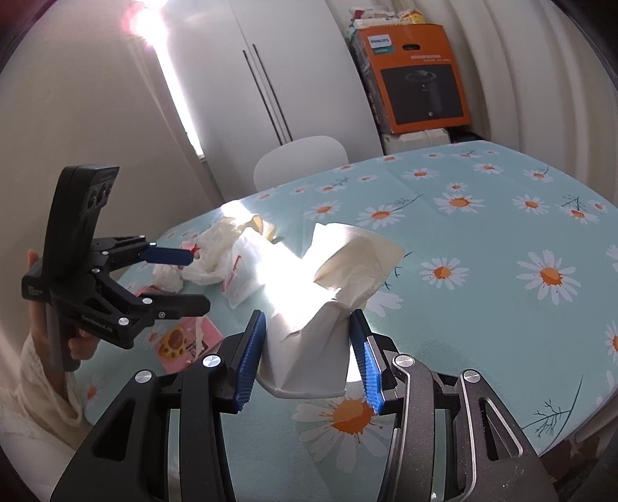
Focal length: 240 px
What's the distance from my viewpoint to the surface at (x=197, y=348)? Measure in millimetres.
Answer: 174mm
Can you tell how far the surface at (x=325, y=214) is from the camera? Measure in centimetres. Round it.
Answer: 34cm
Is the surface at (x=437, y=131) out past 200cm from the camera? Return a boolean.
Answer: False
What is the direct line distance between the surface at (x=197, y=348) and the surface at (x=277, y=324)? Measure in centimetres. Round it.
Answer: 12cm
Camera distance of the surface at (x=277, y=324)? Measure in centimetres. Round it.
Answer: 10cm
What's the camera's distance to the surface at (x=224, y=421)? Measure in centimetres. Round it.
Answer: 12cm
